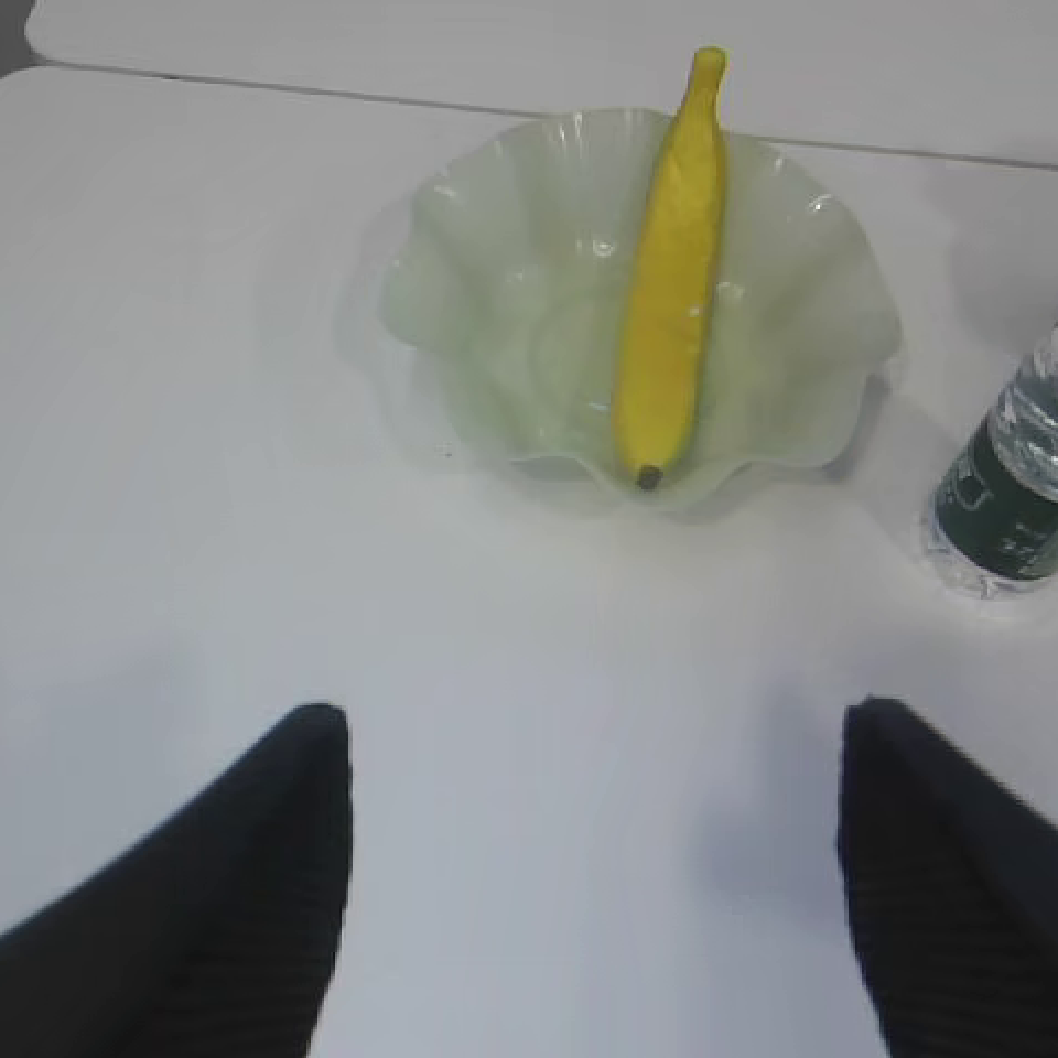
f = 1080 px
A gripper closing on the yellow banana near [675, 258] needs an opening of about 1.5 in.
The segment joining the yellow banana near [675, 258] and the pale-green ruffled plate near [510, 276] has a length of 3.1 in.
